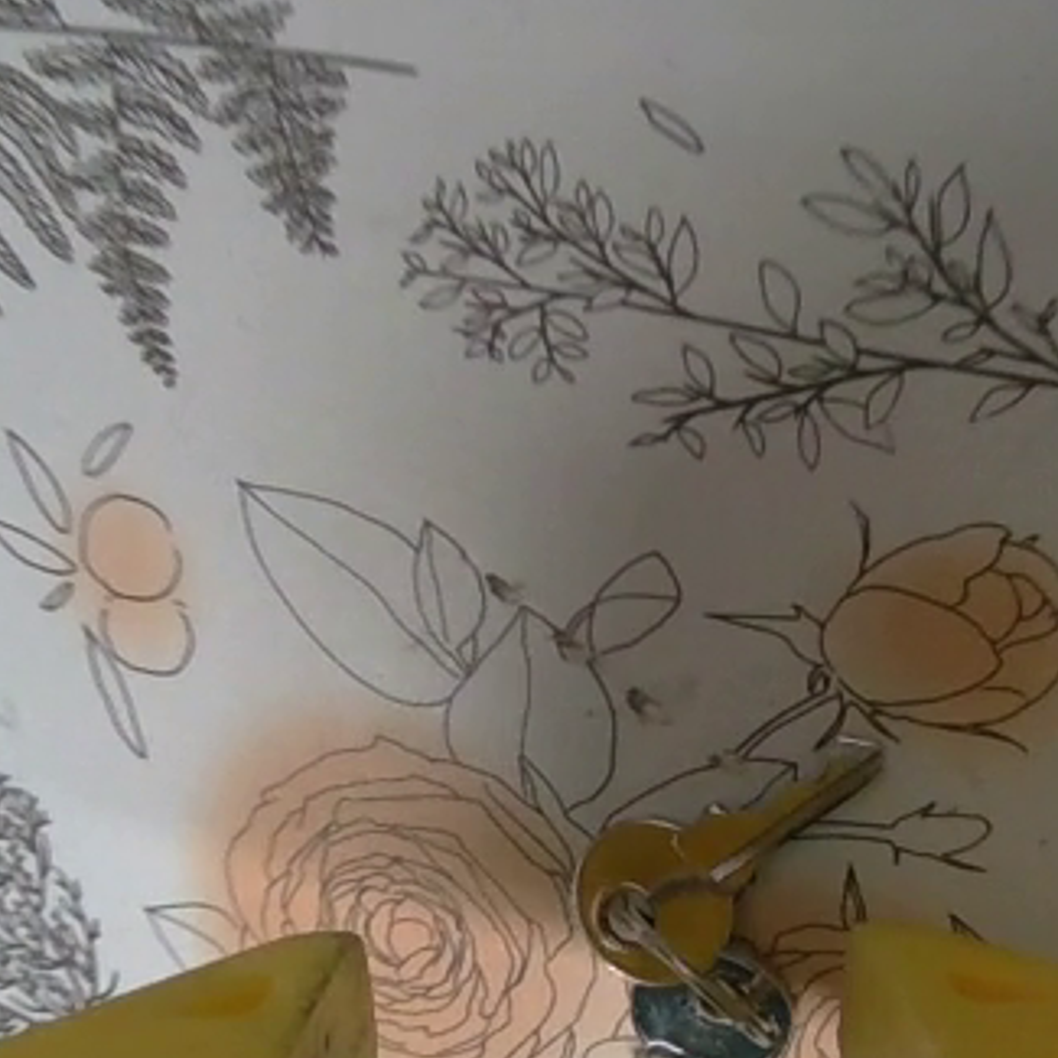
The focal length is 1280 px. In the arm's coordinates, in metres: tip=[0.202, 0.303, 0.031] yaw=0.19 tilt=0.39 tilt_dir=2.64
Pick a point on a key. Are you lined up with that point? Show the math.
Key: at (688, 1053)
Going straight down, the gripper lands at: (658, 891)
Error right in the picture ≈ 0.002 m
Error up in the picture ≈ -0.016 m
Picture right, in the arm's axes = (cos(yaw), sin(yaw)) = (cos(0.19), sin(0.19)) = (0.982, 0.189)
Picture up, in the arm's axes = (-sin(yaw), cos(yaw)) = (-0.189, 0.982)
Move = error right * picture right + error up * picture up = 0.002 * (0.982, 0.189) + (-0.016) * (-0.189, 0.982) = (0.005, -0.015) m
Goal = tip + move = (0.202, 0.303) + (0.005, -0.015) = (0.207, 0.288) m
Distance to move = sqrt(0.005^2 + (-0.015)^2) = 0.016 m
Lined up (within 0.02 m)? 0.016 < 0.02, so yes
